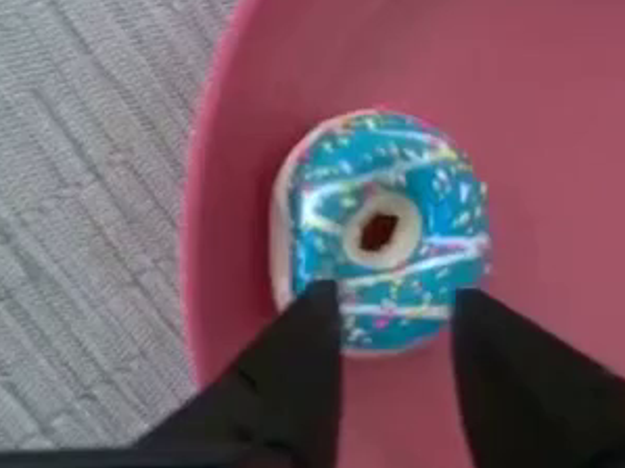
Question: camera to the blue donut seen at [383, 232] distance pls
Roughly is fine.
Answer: Approximately 5 in.

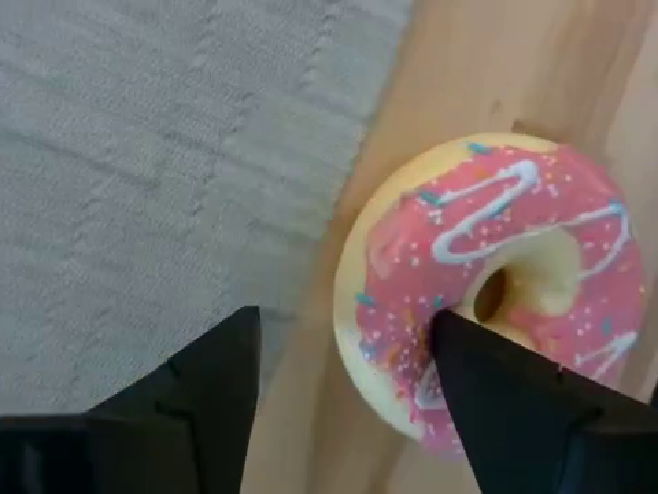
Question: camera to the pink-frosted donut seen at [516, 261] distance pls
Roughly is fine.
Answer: Approximately 5 in.

